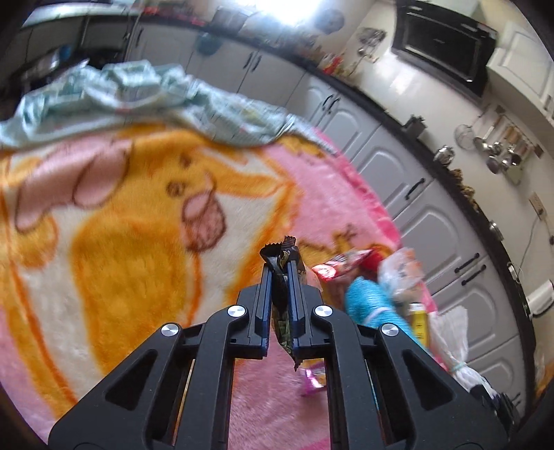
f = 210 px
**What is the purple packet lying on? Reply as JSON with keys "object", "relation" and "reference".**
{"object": "purple packet", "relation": "on", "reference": "pink patterned blanket"}

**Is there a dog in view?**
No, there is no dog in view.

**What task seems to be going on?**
Picking up or sorting small items

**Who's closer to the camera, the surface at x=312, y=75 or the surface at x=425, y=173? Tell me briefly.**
the surface at x=425, y=173

